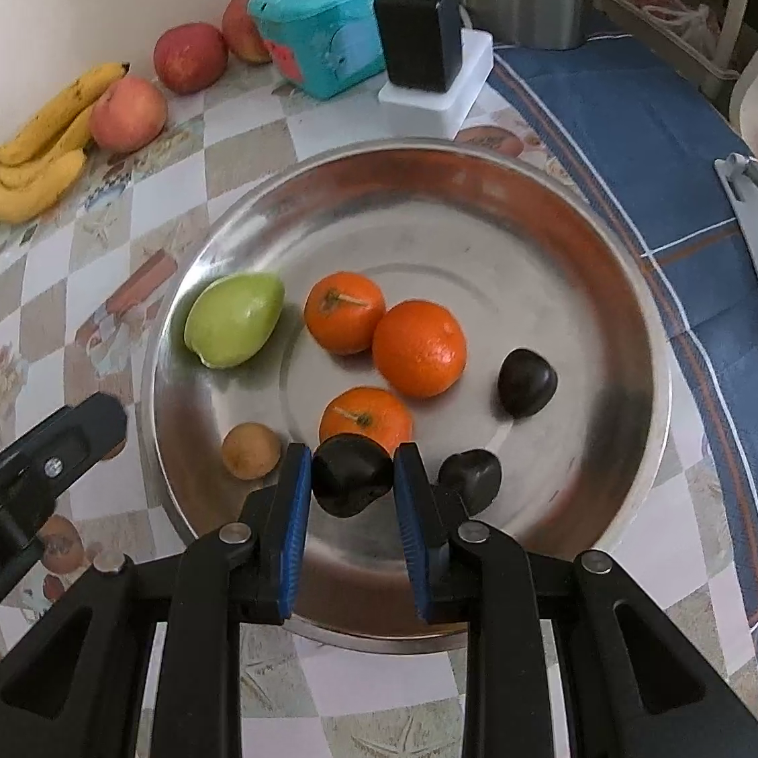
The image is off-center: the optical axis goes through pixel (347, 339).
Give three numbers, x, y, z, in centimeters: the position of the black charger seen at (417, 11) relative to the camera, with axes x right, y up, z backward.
[3.6, 17.6, -15.8]
